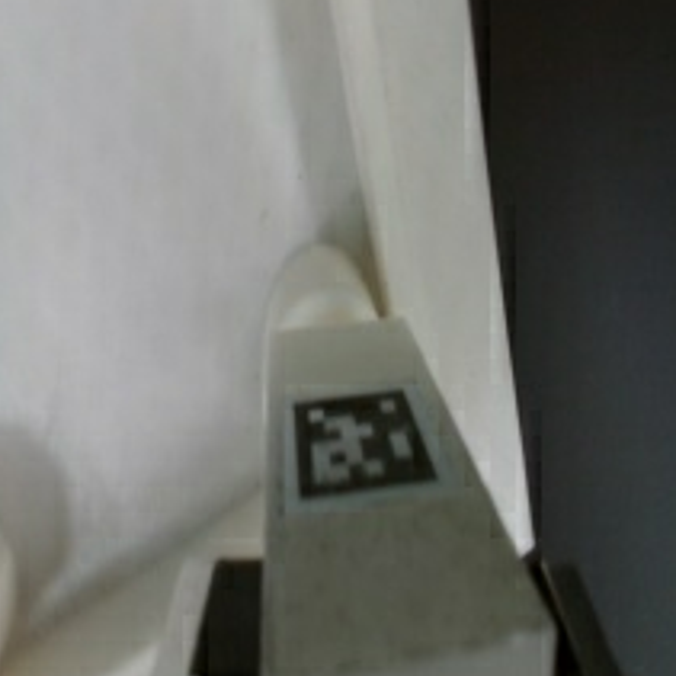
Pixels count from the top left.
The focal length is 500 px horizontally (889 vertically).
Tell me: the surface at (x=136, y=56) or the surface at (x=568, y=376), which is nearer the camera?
The surface at (x=136, y=56) is the nearer one.
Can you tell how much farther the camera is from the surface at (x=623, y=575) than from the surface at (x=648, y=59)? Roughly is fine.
Roughly 0.03 m.
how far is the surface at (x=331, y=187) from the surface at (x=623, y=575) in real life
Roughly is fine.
approx 0.13 m
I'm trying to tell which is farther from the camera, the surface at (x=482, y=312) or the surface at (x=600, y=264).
The surface at (x=600, y=264) lies farther out.
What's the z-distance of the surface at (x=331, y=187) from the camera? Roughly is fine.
It's about 0.14 m away.
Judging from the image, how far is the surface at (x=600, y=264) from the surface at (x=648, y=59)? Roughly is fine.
0.04 m
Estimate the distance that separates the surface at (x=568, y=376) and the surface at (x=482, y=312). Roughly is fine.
The distance is about 0.06 m.
